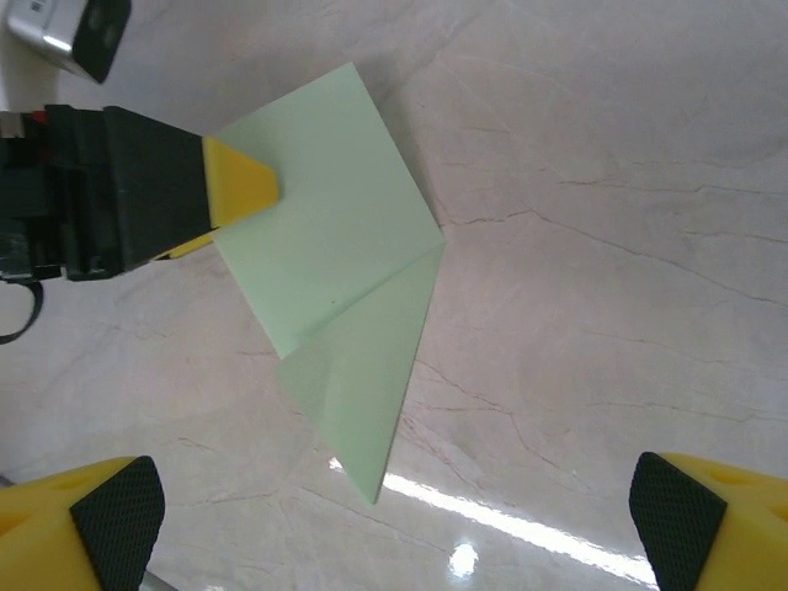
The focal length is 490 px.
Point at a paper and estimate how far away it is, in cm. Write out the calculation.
Pixel: (335, 267)
Opposite edges: (266, 331), (442, 240)
Apparent size = sqrt((442 - 266)**2 + (331 - 240)**2) = 198 px
Actual size ~ 9.2 cm
Distance = focal length * actual size / apparent size = 490 * 9.2 / 198 = 22.8 cm
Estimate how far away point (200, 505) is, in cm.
29.4
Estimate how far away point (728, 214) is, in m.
0.170
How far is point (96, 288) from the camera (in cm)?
35.6
